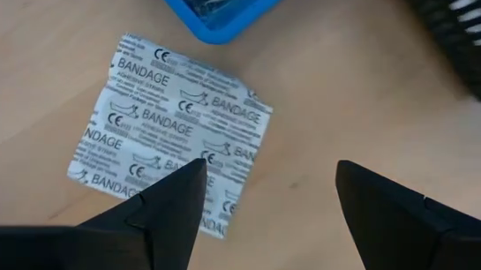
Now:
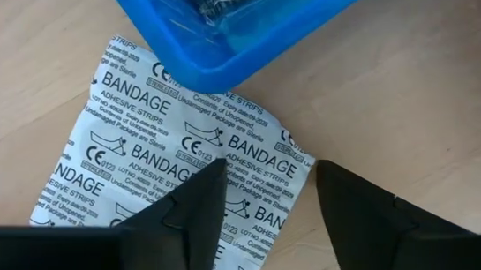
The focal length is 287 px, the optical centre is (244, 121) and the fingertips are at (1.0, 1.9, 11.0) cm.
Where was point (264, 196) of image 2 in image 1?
[240, 139]
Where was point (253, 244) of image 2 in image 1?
[235, 174]
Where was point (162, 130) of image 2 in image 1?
[164, 97]
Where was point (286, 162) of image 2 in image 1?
[253, 113]
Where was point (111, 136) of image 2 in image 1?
[126, 104]
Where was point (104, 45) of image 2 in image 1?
[118, 40]
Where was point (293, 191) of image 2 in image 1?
[259, 133]
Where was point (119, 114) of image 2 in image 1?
[131, 88]
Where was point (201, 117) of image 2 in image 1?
[192, 86]
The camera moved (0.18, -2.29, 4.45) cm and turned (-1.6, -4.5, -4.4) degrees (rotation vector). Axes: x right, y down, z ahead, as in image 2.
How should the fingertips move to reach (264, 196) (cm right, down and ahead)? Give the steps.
In image 1: (240, 139)
Lens distortion: small
Corrected for the turn = (240, 139) rotated by (1.6, 4.5, 4.4) degrees = (261, 132)
Shift in y = 132 − 196 = -64 px
Pixels from centre = 132 − 121 = 11 px
Depth = (focal length × move down − pixels from centre × move ahead) ÷ shift = (287 × (-2.29) − 11 × 4.45) ÷ (-64) = (-657.23 − 48.95) ÷ (-64) = -706.18 ÷ (-64) = 11.0 cm
Right of the camera = (x − centre x) × depth ÷ focal length = (264 − 244) × 11.0 ÷ 287 = 0.8 cm
Down from the camera = (y − centre y) × depth ÷ focal length = (196 − 121) × 11.0 ÷ 287 = 2.9 cm
Offset = (right, down, depth) − fingertips = (0.8, 2.9, 11.0) − (1.0, 1.9, 11.0) = (-0.2, 1.0, 0.0) cm
Would closing now pinch that exact spot? yes
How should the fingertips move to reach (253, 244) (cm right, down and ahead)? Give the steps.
In image 1: (235, 174)
Lens distortion: small
Corrected for the turn = (235, 174) rotated by (1.6, 4.5, 4.4) degrees = (254, 166)
Shift in y = 166 − 244 = -78 px
Pixels from centre = 166 − 121 = 45 px
Depth = (focal length × move down − pixels from centre × move ahead) ÷ shift = (287 × (-2.29) − 45 × 4.45) ÷ (-78) = (-657.23 − 200.25) ÷ (-78) = -857.48 ÷ (-78) = 11.0 cm
Right of the camera = (x − centre x) × depth ÷ focal length = (253 − 244) × 11.0 ÷ 287 = 0.3 cm
Down from the camera = (y − centre y) × depth ÷ focal length = (244 − 121) × 11.0 ÷ 287 = 4.7 cm
Offset = (right, down, depth) − fingertips = (0.3, 4.7, 11.0) − (1.0, 1.9, 11.0) = (-0.7, 2.8, 0.0) cm
Would closing now pinch that exact spot? no
